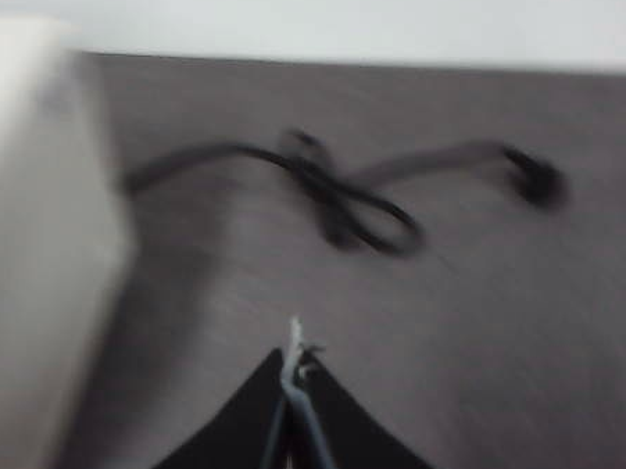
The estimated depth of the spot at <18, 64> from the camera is 11.1 inches.
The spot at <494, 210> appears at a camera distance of 19.7 inches.
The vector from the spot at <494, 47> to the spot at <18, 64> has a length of 19.0 inches.
